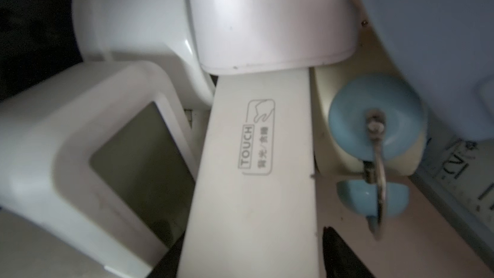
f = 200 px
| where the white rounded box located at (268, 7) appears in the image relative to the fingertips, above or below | above |
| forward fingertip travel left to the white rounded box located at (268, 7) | 7 mm |
